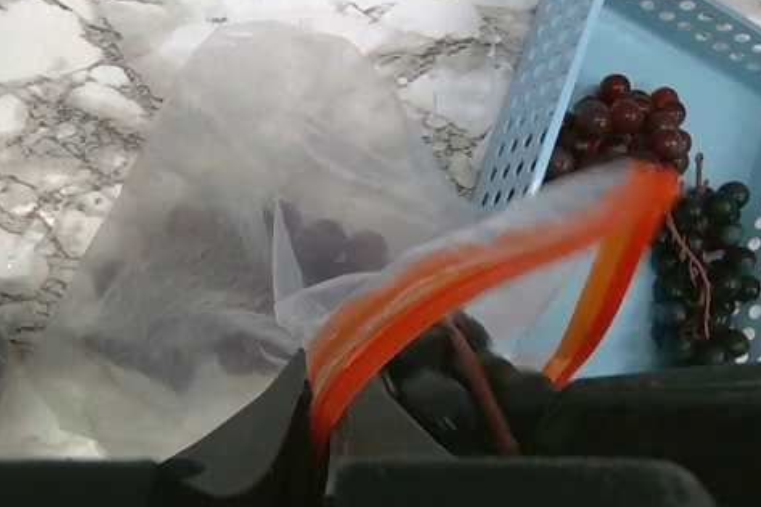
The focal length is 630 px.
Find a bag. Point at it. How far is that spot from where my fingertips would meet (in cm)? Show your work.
Where the fingertips would meet: pixel (330, 349), depth ≈ 14.9 cm
Bag: pixel (279, 134), depth ≈ 33.9 cm
Forward = object depth - fingertip depth = 33.9 - 14.9 = 19.0 cm
Right of the fingertips ≈ -3.7 cm
Down from the fingertips ≈ -9.2 cm
Total distance = √(forward² + right² + down²) = √(19.0² + (-3.7)² + (-9.2)²) = 21.4 cm
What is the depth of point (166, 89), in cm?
32.4
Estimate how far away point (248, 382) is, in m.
0.309
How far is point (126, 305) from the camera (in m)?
0.318
